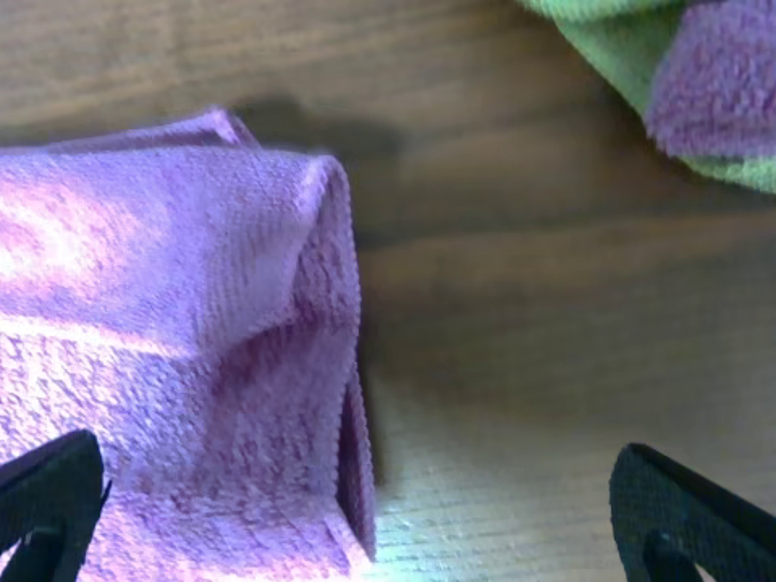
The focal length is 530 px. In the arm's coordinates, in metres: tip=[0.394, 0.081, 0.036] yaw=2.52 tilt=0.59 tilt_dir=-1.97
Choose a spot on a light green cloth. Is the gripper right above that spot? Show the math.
Light green cloth: pixel (619, 31)
Spot straight below the gripper: (378, 446)
Gap right in the image ≈ 0.063 m
Gap up in the image ≈ 0.106 m
Image right, in the arm's axes = (cos(yaw), sin(yaw)) = (cos(2.52), sin(2.52)) = (-0.813, 0.582)
Image up, in the arm's axes = (-sin(yaw), cos(yaw)) = (-0.582, -0.813)
Move = gap right * image right + gap up * image up = 0.063 * (-0.813, 0.582) + 0.106 * (-0.582, -0.813) = (-0.113, -0.050) m
Target = tip + move = (0.394, 0.081) + (-0.113, -0.050) = (0.281, 0.031) m
Distance to move = sqrt((-0.113)^2 + (-0.050)^2) = 0.124 m
Lined up (within 0.02 m)? 0.124 >= 0.02, so no
